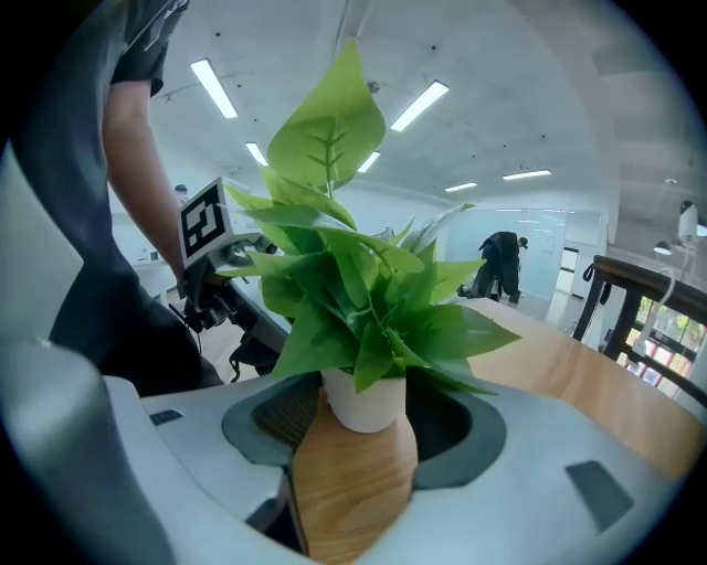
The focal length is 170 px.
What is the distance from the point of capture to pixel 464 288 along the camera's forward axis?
1.73m

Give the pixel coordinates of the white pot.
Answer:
(365, 403)

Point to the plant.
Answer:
(354, 287)
